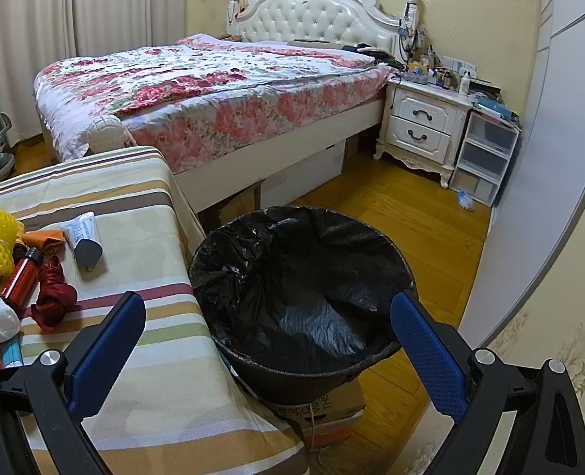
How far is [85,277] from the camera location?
221mm

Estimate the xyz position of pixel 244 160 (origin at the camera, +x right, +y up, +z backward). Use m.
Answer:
(-0.163, 0.266, -0.995)

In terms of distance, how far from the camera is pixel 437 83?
1568mm

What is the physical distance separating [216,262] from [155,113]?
51.6 cm

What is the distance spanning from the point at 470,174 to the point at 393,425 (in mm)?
1483

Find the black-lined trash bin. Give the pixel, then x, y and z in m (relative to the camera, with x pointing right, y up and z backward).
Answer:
(302, 286), at (0.016, -0.074, -0.451)

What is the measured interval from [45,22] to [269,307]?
9.824 ft

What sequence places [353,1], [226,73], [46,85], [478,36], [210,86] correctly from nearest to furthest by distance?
[210,86], [226,73], [46,85], [478,36], [353,1]

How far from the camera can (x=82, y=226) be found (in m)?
0.240

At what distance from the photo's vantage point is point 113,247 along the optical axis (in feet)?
0.832

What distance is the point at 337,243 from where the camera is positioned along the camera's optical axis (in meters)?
0.443

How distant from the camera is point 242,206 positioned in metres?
1.179

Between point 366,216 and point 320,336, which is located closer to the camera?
point 320,336

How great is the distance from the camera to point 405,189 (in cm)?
163.9

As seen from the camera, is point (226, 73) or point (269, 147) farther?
point (269, 147)

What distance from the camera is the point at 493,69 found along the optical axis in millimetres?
1410

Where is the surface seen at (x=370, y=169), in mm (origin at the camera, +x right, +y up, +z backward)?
(489, 418, -1789)

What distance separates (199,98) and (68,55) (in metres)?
2.359
